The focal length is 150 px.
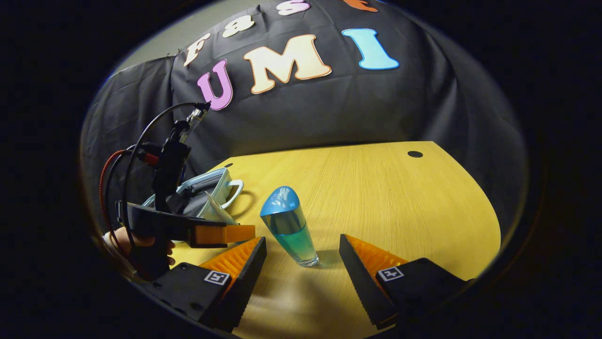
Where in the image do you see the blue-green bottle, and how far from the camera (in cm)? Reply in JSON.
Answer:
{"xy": [289, 226], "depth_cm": 13.0}

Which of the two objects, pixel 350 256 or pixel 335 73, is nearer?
pixel 350 256

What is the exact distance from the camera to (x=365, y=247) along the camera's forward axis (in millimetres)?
115

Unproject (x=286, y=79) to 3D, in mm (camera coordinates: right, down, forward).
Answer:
(-61, -461, 538)

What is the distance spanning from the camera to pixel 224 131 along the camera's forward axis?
31.13 inches

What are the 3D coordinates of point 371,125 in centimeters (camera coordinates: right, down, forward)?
(29.1, -22.7, 54.8)

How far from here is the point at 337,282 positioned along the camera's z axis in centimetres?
15.5

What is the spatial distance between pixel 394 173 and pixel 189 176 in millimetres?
1526

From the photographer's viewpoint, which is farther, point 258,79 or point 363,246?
point 258,79

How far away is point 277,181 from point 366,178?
0.27m

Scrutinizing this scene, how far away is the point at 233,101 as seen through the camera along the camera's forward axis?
2.182 ft

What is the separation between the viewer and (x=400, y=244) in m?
0.17

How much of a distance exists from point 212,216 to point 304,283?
0.826 ft

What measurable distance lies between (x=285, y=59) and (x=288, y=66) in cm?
4.9

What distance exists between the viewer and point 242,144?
803 mm

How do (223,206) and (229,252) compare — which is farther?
(223,206)

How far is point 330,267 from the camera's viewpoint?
0.596 feet

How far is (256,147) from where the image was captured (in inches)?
31.00
